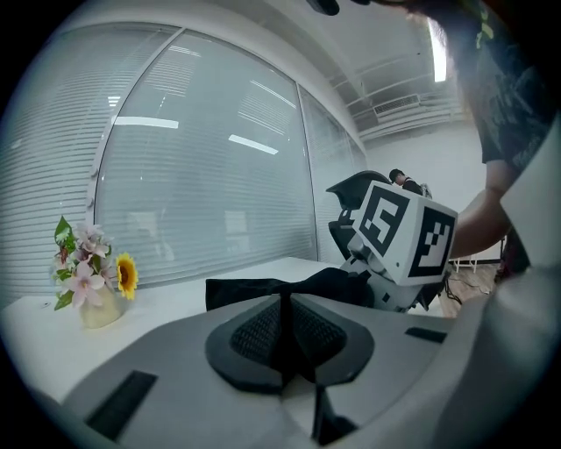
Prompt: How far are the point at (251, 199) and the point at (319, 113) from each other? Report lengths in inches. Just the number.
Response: 51.5

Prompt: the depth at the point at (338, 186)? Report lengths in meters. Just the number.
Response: 0.566

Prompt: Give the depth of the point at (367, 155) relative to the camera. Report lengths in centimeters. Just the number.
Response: 221.2

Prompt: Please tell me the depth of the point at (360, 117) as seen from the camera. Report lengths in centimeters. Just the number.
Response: 202.3

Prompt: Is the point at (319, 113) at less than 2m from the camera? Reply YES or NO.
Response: YES

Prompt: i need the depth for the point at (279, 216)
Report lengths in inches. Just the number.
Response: 27.0

